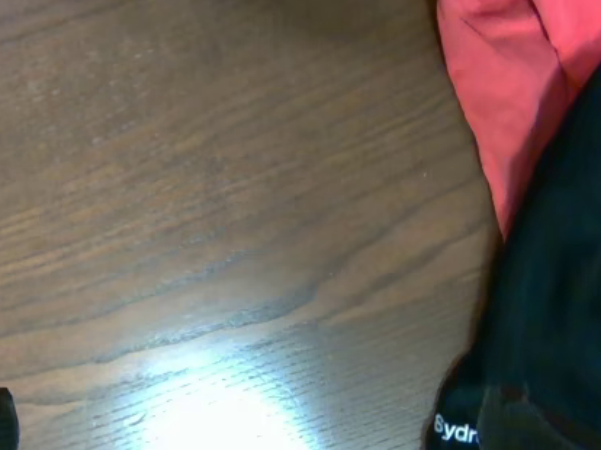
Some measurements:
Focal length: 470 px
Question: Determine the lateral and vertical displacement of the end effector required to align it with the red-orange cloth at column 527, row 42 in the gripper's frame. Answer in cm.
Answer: Move the gripper 13.6 centimeters right and 7.0 centimeters up.

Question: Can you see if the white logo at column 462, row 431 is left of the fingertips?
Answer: No.

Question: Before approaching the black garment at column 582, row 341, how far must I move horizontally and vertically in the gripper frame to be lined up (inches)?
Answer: To line the gripper up with the black garment at column 582, row 341 in its own frame, it should move 6.8 inches right and 2.7 inches down.

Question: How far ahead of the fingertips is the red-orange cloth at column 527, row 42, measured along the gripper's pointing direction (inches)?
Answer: Roughly 7.0 inches ahead of the tips.

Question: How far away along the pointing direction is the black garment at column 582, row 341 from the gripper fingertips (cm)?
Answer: Around 12.9 centimeters forward.

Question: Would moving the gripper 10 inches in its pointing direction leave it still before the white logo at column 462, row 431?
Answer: No.

